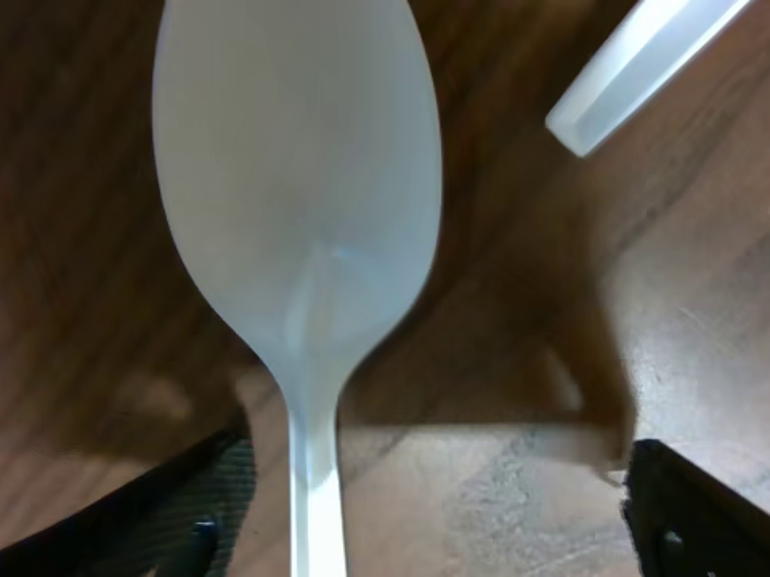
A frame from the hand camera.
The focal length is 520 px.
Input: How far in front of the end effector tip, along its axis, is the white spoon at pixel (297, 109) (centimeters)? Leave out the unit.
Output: 0.7
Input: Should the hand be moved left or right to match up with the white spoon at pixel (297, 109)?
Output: left
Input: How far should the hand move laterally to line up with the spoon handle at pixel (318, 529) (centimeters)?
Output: left: 2.4
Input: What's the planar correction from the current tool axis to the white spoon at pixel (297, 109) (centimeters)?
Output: left: 2.0 / up: 6.3
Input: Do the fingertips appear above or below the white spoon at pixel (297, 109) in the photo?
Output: below
